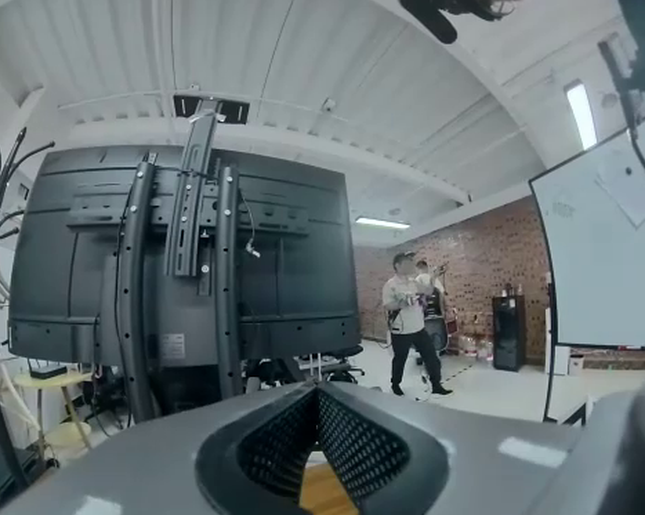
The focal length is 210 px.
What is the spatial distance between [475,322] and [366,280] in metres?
2.37

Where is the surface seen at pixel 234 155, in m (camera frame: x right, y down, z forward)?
(-0.286, -0.342, 0.631)

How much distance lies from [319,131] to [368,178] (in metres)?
0.95

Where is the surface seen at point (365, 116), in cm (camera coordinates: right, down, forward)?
(39.9, -133.4, 178.6)

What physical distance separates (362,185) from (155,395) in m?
2.99

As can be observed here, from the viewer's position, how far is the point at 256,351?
19.17 inches

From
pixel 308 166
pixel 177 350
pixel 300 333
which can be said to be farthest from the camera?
pixel 308 166

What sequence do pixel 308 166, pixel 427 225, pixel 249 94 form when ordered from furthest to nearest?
pixel 427 225, pixel 249 94, pixel 308 166

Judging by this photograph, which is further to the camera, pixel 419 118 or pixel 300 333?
pixel 419 118

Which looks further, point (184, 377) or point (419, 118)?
point (419, 118)

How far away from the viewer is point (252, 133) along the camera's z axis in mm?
1751

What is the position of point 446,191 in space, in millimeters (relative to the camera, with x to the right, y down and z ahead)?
(1783, -993, 2741)

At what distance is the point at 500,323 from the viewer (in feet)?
7.01

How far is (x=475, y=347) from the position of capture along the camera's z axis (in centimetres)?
253.3

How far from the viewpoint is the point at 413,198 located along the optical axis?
10.154 feet

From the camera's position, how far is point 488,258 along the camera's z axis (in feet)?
8.76

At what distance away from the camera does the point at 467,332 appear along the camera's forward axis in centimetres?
272.0

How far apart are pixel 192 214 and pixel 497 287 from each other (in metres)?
3.52

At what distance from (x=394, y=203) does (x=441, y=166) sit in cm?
98.3

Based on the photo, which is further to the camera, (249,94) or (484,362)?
(484,362)

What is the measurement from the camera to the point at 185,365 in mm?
393

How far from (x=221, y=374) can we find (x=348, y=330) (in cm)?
39.0

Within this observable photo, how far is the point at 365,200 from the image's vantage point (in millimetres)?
3205
